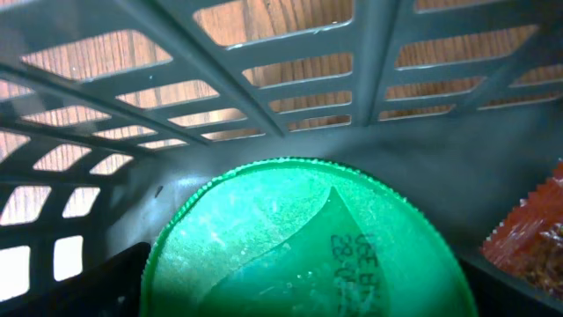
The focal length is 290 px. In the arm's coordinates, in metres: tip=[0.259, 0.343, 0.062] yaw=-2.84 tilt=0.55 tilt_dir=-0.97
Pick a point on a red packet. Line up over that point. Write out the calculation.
Red packet: pixel (522, 246)
Where the gripper would land: (281, 260)
Gap right in the picture ≈ 0.089 m
Gap up in the picture ≈ 0.002 m
Picture right, in the arm's axes = (cos(yaw), sin(yaw)) = (cos(-2.84), sin(-2.84)) = (-0.955, -0.297)
Picture up, in the arm's axes = (-sin(yaw), cos(yaw)) = (0.297, -0.955)
Move = gap right · picture right + gap up · picture up = 0.089 · (-0.955, -0.297) + 0.002 · (0.297, -0.955) = (-0.084, -0.028) m
Goal = tip + move = (0.259, 0.343) + (-0.084, -0.028) = (0.175, 0.315) m
Distance to move = √((-0.084)² + (-0.028)²) = 0.089 m
Lined up already (within 0.02 m)? 0.089 ≥ 0.02, so no
